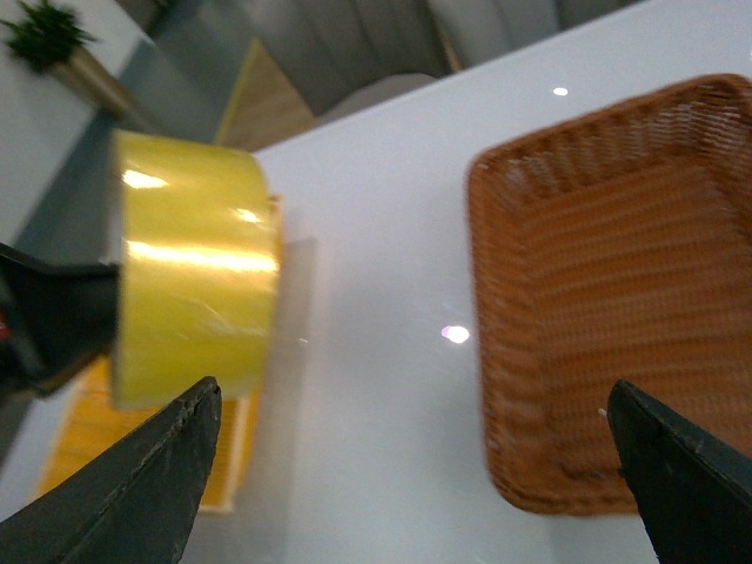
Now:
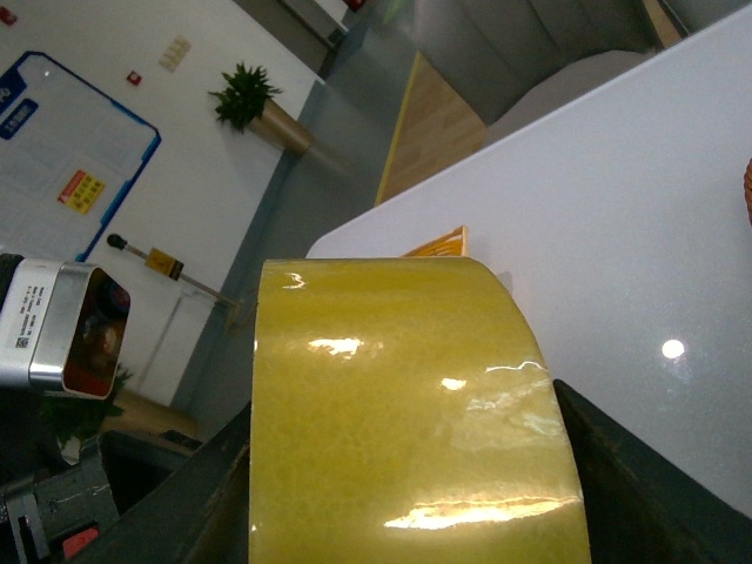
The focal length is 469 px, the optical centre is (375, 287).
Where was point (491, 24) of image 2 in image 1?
[325, 25]
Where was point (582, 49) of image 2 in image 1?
[398, 66]
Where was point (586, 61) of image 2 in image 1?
[401, 77]
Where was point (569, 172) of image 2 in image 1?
[369, 160]
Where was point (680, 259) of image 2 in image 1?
[434, 230]
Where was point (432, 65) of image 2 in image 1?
[268, 50]
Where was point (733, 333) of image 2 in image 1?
[457, 279]
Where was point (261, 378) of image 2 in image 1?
moved
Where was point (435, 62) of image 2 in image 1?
[271, 48]
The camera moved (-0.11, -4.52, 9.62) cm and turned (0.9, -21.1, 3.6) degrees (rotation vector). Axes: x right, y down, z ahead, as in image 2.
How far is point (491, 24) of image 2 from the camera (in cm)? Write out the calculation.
In image 1: (325, 25)
Lens distortion: small
Corrected for the turn = (325, 25) rotated by (-0.9, 21.1, -3.6) degrees = (484, 27)
Shift in x = 484 - 491 = -7 px, too small to triangulate
Depth ~ 113.0 cm
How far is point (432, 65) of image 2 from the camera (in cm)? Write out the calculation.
In image 1: (268, 50)
Lens distortion: small
Corrected for the turn = (268, 50) rotated by (-0.9, 21.1, -3.6) degrees = (429, 65)
Shift in x = 429 - 432 = -3 px, too small to triangulate
Depth ~ 116.5 cm
